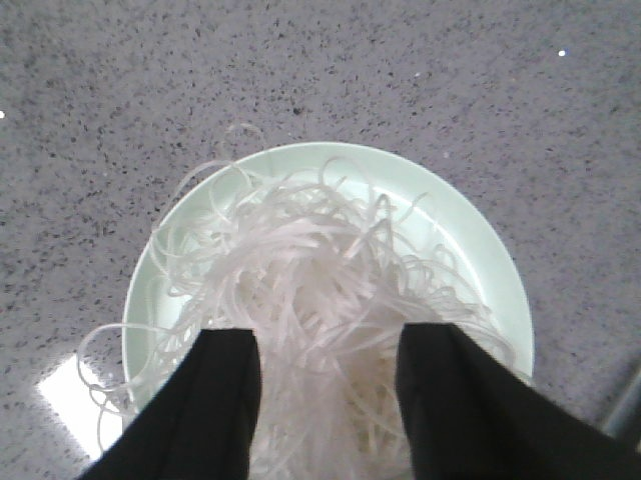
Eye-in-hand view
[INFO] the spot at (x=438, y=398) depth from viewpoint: 9.1 centimetres
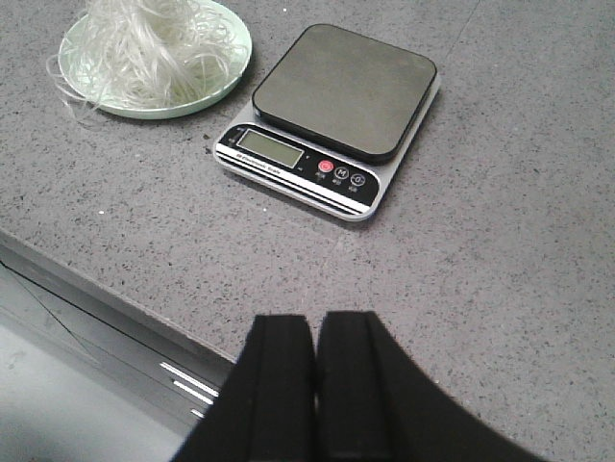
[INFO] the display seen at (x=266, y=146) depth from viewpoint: 40.0 centimetres
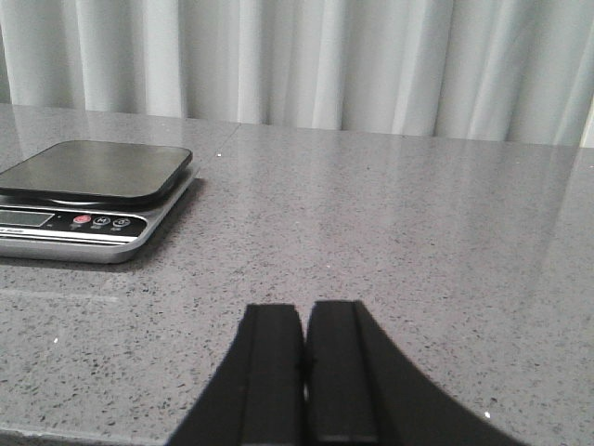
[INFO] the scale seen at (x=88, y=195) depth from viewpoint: 35.3 centimetres
